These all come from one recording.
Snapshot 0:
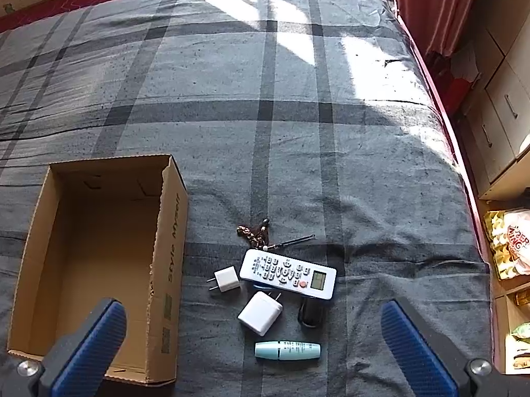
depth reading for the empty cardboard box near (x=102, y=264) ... 0.466 m
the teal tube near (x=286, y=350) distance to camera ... 0.387 m
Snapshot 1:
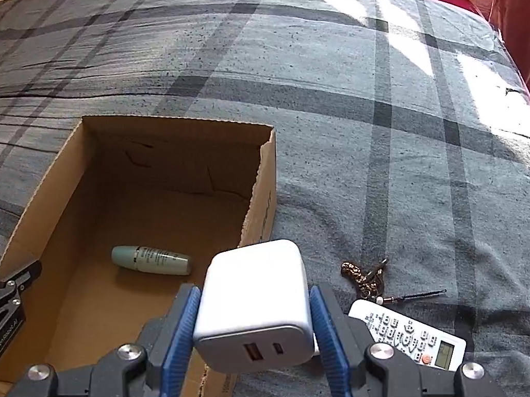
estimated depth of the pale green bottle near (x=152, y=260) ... 0.305 m
